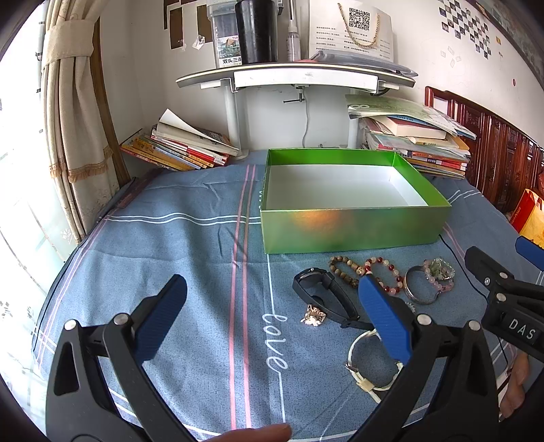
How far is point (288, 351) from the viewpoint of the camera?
6.83 inches

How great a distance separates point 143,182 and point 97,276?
13.00 inches

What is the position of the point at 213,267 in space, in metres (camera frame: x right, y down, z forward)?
(-0.078, 0.068, 0.266)

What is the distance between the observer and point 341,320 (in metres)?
0.186

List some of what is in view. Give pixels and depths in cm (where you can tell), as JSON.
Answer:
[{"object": "small gold charm", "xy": [313, 316], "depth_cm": 19.2}, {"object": "shelf", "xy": [296, 75], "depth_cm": 27.8}, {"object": "brown bead bracelet", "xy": [343, 265]}, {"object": "black watch", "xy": [323, 292], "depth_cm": 22.6}, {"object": "empty green box", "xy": [354, 231], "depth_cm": 24.8}, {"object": "white watch", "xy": [372, 371], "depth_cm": 14.2}]

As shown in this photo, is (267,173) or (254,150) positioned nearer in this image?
(267,173)

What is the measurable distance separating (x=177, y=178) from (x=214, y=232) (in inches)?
9.59

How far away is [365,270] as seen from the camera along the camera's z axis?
23.3cm

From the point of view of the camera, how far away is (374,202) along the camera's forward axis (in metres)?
0.357

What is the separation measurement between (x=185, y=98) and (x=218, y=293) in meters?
0.574

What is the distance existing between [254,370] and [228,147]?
0.486m

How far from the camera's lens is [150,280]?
0.248 m

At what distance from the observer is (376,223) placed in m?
0.239

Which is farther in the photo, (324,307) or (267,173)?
(267,173)

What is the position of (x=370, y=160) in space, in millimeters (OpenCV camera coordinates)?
(208, -116, 393)

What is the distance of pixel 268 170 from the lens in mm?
359

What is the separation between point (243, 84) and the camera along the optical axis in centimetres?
28.6

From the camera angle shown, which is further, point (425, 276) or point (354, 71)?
point (354, 71)
